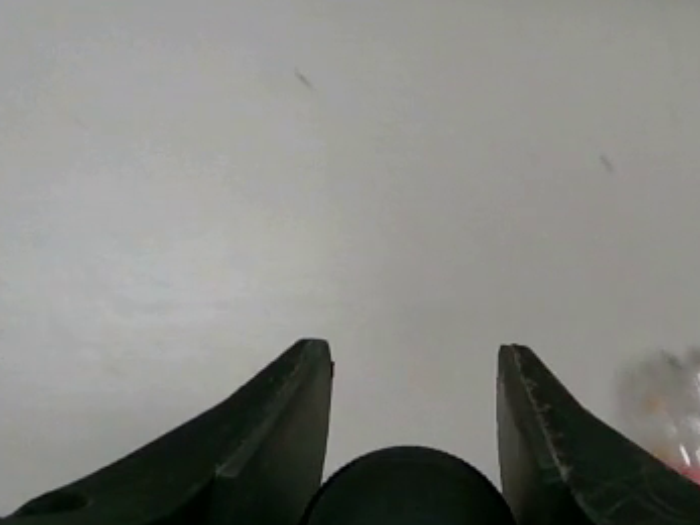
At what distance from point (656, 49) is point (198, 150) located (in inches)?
12.80

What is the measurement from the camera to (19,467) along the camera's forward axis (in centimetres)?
38.2

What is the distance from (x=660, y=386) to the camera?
1.565ft

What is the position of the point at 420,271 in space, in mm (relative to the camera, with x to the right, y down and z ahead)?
(41, 5, 455)

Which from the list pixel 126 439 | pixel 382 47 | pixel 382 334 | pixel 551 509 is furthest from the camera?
pixel 382 47

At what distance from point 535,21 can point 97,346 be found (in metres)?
0.337

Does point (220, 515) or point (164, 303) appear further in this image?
point (164, 303)

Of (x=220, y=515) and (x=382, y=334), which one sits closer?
(x=220, y=515)

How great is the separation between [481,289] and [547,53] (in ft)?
0.559

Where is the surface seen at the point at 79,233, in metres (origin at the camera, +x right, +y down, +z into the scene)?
(-0.134, -0.015, 0.413)

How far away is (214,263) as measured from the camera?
42.7 centimetres

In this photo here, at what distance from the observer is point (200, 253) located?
0.426m

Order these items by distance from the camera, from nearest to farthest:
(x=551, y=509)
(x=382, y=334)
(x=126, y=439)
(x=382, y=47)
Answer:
(x=551, y=509)
(x=126, y=439)
(x=382, y=334)
(x=382, y=47)

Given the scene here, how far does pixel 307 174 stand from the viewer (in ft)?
1.480

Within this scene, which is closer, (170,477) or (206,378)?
(170,477)

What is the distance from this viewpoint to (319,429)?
5.46 inches

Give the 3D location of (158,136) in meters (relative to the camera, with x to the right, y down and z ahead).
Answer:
(-0.101, -0.067, 0.435)

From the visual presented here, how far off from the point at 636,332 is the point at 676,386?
4.3cm

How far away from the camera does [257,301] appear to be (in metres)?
0.428

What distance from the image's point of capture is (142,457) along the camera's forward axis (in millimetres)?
95

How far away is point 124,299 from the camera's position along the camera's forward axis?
0.411 meters

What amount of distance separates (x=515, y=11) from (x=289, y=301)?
24.8 centimetres

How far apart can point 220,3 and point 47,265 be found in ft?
0.576
